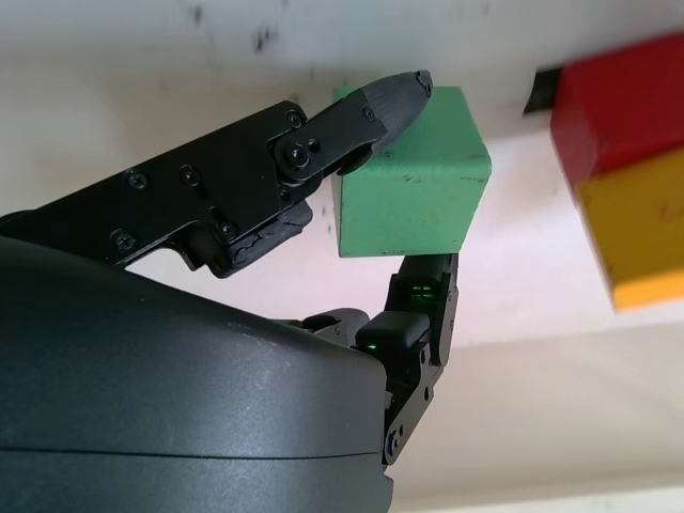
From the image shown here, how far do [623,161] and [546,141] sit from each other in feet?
0.193

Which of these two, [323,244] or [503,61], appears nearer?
[503,61]

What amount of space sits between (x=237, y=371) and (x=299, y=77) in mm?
140

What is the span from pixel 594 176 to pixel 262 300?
0.886 feet

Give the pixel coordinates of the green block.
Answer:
(412, 182)

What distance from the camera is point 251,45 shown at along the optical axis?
0.516 feet

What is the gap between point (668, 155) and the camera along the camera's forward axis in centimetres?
15.5

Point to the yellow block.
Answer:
(641, 234)

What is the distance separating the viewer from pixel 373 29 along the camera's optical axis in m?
0.155

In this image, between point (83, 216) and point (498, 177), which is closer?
point (83, 216)

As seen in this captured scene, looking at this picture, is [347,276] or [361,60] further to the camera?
[347,276]

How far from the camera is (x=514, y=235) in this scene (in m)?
0.292

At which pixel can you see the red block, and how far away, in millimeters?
[619,100], 159 millimeters

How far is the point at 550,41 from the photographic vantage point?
164mm

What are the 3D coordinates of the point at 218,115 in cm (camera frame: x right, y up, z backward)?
(-5.9, 6.3, -18.6)

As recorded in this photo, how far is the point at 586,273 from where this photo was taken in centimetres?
35.4

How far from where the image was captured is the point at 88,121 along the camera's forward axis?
0.183 meters

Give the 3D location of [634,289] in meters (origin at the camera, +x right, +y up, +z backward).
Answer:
(0.103, -0.011, -0.152)

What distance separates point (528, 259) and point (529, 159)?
0.124 meters

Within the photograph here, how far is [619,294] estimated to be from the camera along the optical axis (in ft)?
0.506
